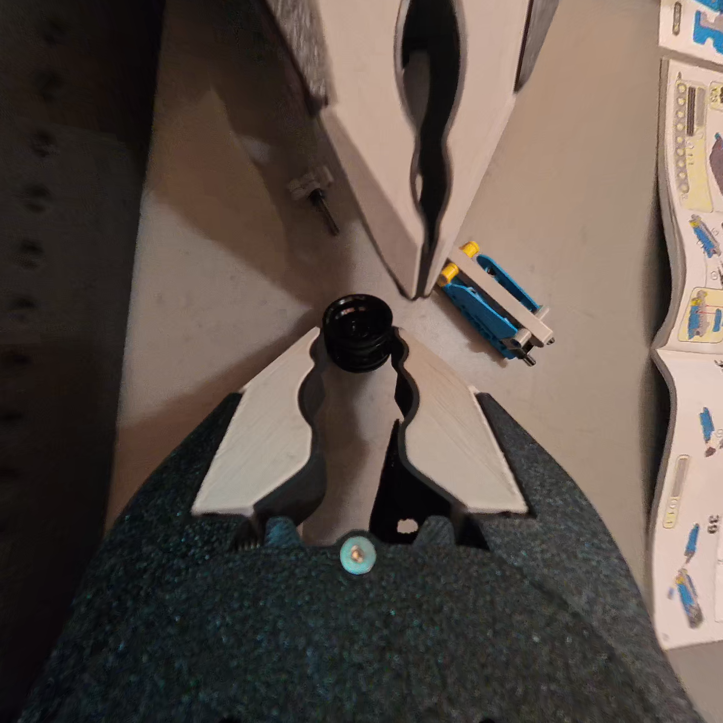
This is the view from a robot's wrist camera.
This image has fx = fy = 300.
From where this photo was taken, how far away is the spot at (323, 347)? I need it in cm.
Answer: 13.0
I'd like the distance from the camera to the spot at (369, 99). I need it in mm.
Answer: 78
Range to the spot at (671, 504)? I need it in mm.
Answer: 185
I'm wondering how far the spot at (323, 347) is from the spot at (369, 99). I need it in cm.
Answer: 8.2
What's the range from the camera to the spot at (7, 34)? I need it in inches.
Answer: 4.5
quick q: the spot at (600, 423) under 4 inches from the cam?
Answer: Nope.
